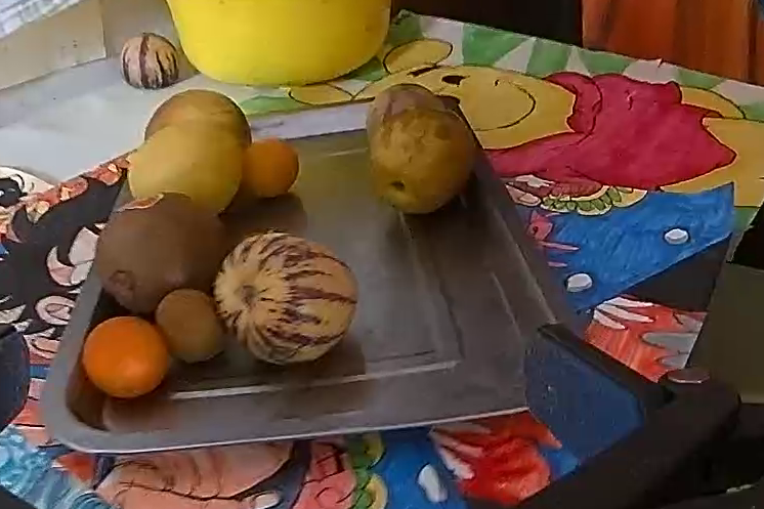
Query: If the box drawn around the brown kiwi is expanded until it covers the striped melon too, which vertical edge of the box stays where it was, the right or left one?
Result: left
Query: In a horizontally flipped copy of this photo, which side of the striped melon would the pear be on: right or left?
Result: left
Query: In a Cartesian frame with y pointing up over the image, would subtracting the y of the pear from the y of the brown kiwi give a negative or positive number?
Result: negative
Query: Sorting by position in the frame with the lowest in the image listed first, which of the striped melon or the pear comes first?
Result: the striped melon
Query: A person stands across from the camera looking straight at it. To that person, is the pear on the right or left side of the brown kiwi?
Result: left
